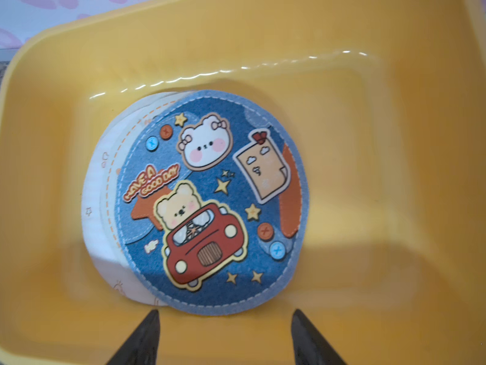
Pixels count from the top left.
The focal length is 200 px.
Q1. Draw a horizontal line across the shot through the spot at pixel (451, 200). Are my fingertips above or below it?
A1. below

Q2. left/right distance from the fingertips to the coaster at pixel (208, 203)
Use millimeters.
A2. left 18 mm

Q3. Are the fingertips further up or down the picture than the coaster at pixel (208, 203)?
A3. down

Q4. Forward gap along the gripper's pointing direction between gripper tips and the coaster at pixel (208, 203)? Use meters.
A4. around 0.090 m

